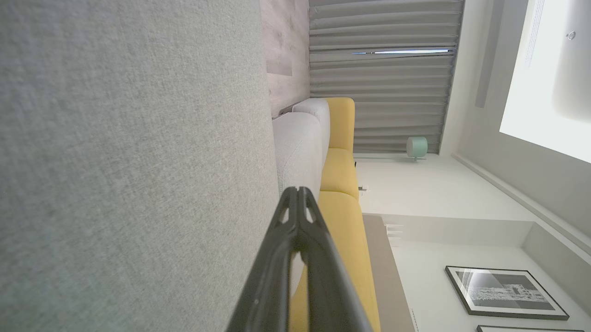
viewer distance to the point at column 524, row 168:
2.20 metres
more remote of the point at column 514, row 39 and the point at column 439, row 316:
the point at column 514, row 39
the point at column 103, row 180 depth:
0.10 metres
depth at the point at column 392, row 217:
2.01 metres
range to the point at column 446, row 309:
1.41 metres
